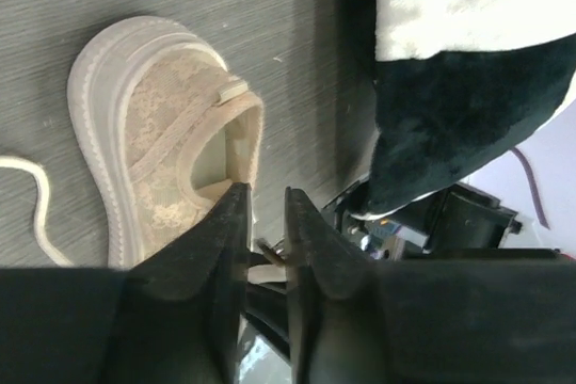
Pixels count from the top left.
[request] Tell me whether the shoe is left or right of the end effector.
[reply] Left.
[request] if the hand moves 100 millimeters straight ahead, does it still fall short of the shoe
(Y/N)
[reply] N.
